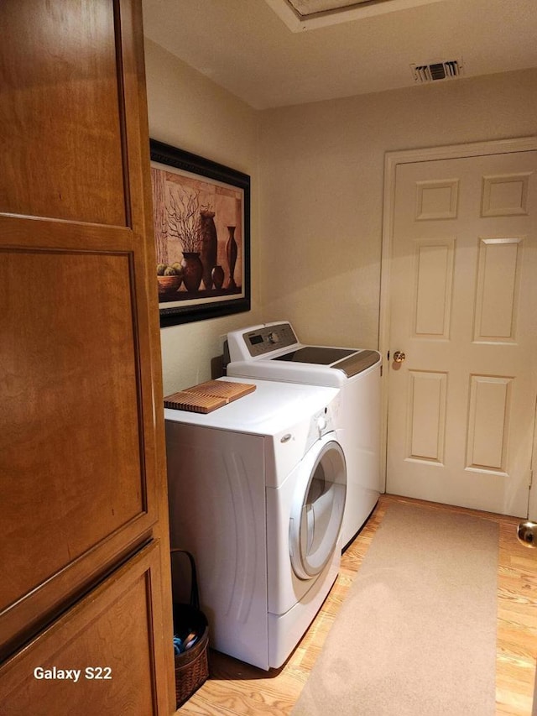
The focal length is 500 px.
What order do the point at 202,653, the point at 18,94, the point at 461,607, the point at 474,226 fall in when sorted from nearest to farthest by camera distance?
1. the point at 18,94
2. the point at 202,653
3. the point at 461,607
4. the point at 474,226

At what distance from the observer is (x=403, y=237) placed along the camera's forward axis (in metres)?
2.75

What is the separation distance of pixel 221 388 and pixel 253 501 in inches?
24.1

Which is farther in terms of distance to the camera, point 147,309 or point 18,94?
point 147,309

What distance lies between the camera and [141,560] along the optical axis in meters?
1.29

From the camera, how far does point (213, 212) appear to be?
99.3 inches

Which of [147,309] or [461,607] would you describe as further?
[461,607]

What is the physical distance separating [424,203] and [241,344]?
1.25m

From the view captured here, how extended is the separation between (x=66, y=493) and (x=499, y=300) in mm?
2327

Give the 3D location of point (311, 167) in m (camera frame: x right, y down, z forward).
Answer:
(0.25, -1.10, 2.89)

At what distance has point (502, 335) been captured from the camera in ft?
8.64

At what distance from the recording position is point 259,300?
3.11 meters

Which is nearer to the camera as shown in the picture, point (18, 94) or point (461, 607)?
point (18, 94)

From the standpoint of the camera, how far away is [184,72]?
226 centimetres

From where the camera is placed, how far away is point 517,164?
2.48 metres

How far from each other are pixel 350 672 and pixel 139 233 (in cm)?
160

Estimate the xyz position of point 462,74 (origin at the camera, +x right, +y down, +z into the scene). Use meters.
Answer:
(0.95, -1.38, 2.44)

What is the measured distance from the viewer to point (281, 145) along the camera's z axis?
2938 millimetres

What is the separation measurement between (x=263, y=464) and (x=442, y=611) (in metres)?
1.08

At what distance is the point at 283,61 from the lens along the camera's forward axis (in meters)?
2.27

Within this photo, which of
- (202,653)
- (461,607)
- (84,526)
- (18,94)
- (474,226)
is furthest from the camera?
(474,226)

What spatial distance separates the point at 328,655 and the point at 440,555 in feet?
2.86

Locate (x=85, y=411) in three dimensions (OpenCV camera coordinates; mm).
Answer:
(-396, 116, 1084)
